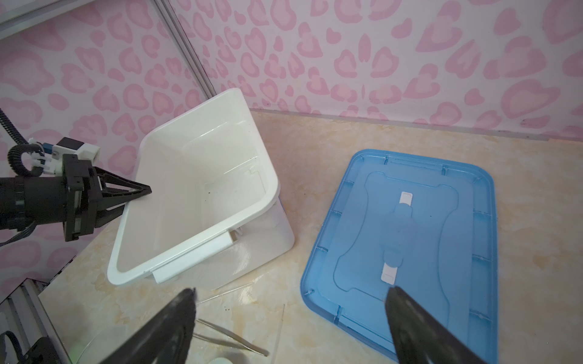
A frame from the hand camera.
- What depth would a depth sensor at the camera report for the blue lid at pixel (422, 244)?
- 0.329 meters.
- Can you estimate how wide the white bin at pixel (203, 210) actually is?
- 0.239 meters.
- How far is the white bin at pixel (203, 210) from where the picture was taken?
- 0.486 meters.
